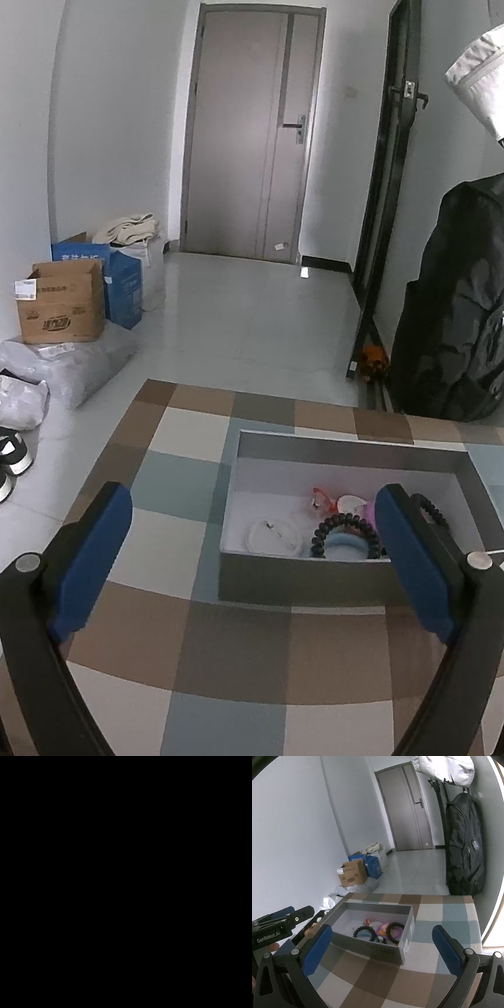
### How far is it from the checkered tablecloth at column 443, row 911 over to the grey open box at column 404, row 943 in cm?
15.0

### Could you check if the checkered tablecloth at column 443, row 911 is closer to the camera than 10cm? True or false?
false

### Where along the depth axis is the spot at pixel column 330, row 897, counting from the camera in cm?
112.3

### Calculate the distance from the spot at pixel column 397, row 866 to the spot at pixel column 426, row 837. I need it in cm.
101.8

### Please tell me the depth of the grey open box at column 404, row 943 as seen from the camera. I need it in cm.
16.7

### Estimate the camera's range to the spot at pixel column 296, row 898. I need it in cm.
89.2

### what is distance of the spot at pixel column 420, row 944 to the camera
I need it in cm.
19.9

